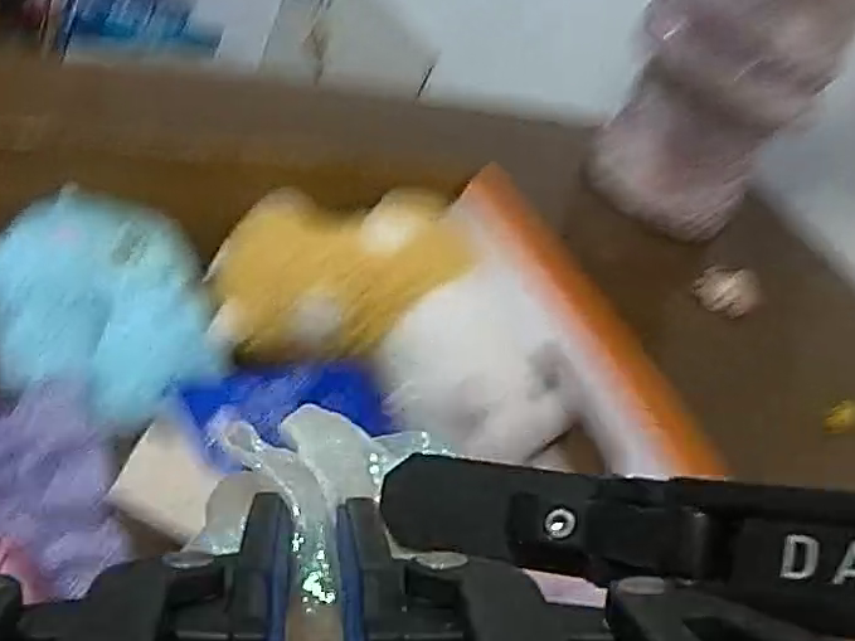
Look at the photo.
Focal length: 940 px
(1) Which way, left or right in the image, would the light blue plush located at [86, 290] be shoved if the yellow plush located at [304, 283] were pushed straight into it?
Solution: left
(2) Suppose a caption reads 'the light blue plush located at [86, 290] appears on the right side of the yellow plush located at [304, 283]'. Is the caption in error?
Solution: yes
